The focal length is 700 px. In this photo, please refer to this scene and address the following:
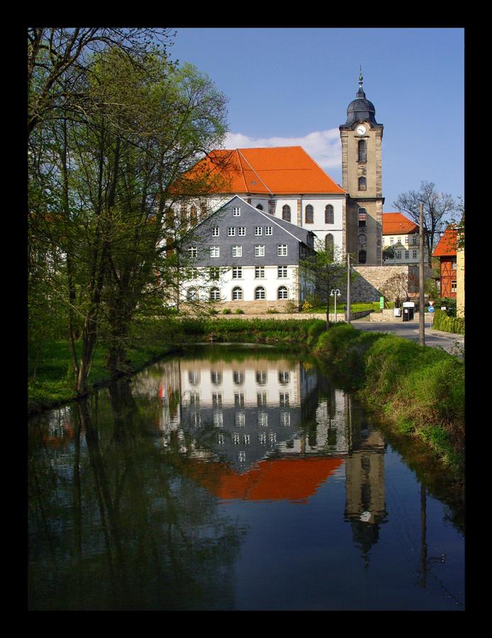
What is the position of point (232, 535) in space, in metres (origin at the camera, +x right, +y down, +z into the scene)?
(-0.16, 2.51, 8.08)

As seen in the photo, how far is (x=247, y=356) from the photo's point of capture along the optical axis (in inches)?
1463

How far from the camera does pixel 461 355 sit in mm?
17047

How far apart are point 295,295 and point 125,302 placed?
139ft

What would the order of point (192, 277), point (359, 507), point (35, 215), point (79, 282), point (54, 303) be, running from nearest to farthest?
point (359, 507) → point (35, 215) → point (54, 303) → point (79, 282) → point (192, 277)

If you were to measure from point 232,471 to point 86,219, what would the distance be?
6760 millimetres

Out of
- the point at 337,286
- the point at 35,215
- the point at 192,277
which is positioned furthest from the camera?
the point at 337,286

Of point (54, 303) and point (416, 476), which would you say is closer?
point (416, 476)

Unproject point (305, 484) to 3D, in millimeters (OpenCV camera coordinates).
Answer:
(909, 2511, 10586)

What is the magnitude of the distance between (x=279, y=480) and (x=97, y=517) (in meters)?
3.10

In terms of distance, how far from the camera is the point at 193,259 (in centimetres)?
2648

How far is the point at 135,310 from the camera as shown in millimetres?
21078

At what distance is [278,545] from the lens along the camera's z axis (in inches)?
303

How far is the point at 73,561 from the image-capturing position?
290 inches

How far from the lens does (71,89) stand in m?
11.4

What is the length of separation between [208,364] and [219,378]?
603 centimetres

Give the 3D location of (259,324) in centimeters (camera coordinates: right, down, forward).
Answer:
(96, 39, 5109)

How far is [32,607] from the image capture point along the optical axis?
614 centimetres

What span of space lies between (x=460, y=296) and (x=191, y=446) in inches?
1289

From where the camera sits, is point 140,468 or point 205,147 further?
point 205,147

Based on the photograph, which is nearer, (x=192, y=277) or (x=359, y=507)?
(x=359, y=507)

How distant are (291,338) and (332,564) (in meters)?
41.3

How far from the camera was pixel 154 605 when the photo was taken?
20.0 ft
